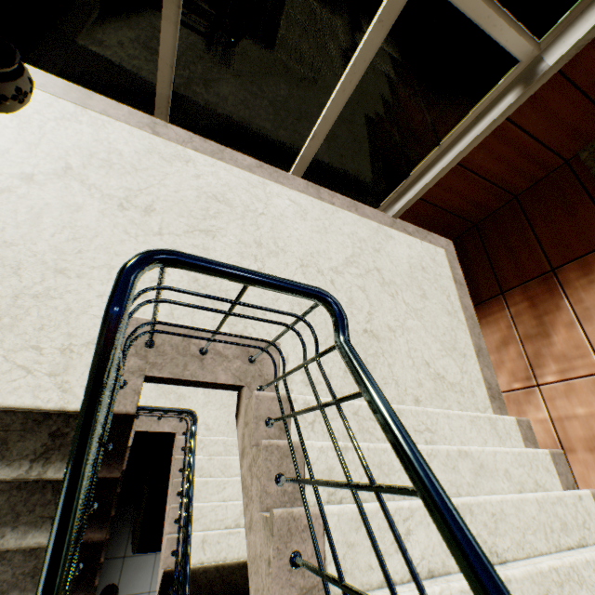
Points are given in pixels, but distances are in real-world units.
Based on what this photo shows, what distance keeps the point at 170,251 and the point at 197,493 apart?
13.7 ft

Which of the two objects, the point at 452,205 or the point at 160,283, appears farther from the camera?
the point at 452,205

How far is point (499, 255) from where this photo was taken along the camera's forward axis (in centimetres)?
339

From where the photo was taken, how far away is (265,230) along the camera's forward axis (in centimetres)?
260

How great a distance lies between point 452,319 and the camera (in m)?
3.25

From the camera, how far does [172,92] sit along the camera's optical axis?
2.59 metres

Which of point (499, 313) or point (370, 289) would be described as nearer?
point (370, 289)

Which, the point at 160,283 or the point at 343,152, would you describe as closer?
the point at 160,283

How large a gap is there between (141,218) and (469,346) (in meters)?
3.30

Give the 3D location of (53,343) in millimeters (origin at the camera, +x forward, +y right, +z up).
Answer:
(1566, -1285, -242)

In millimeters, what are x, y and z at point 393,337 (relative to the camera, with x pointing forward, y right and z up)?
(2719, 879, -370)

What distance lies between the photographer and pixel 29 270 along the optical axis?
1666mm

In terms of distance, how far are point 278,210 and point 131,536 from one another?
6152mm

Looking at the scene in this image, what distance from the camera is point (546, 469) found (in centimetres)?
233

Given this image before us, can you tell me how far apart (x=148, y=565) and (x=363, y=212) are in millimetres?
6713

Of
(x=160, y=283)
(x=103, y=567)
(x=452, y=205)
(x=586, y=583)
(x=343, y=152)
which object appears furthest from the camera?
(x=103, y=567)

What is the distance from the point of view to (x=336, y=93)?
2545mm

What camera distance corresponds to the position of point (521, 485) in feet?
6.99

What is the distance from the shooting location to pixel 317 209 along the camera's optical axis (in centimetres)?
305

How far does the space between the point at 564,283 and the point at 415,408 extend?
1951mm

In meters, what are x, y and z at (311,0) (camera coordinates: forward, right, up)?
(2.08, 0.10, 2.07)

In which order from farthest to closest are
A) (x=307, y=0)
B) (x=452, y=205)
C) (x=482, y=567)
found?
1. (x=452, y=205)
2. (x=307, y=0)
3. (x=482, y=567)

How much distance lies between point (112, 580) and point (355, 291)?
623 cm
